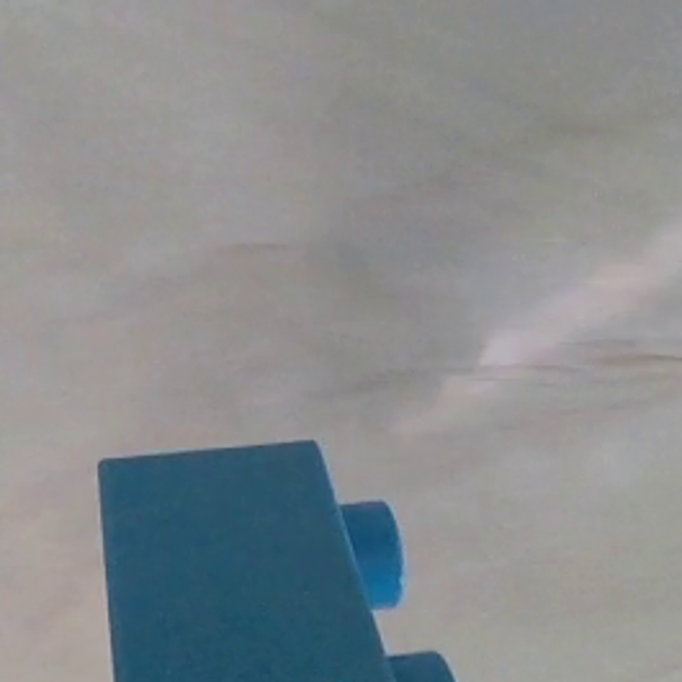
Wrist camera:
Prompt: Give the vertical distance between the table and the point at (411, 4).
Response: 0.0 cm

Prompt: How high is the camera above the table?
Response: 10.7 cm

